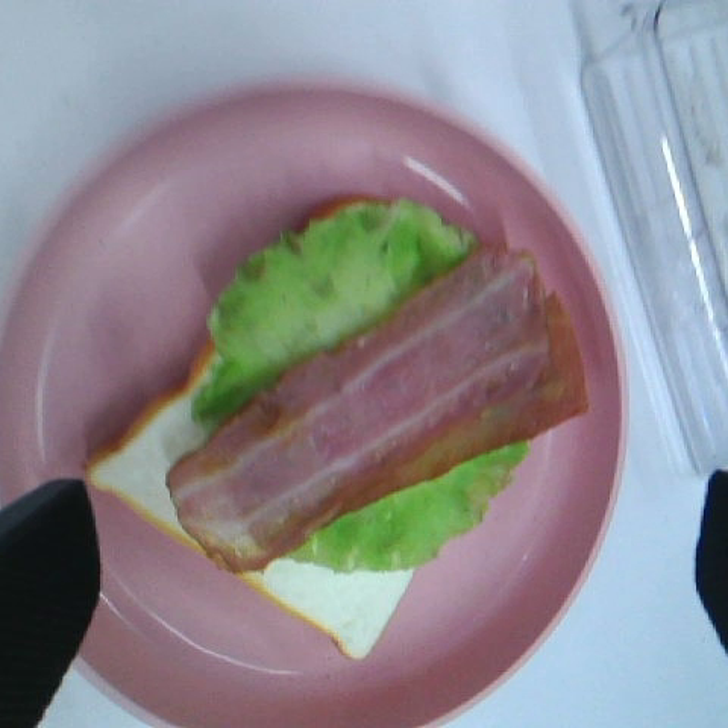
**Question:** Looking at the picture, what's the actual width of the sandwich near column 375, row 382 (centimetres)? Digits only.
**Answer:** 11.5

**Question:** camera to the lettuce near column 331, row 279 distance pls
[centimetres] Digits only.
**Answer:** 23.6

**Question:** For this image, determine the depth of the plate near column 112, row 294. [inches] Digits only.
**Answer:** 9.2

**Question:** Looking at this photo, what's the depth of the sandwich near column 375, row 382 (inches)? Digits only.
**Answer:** 9.4

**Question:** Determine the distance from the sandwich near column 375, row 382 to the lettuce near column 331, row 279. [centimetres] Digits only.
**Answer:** 3.6

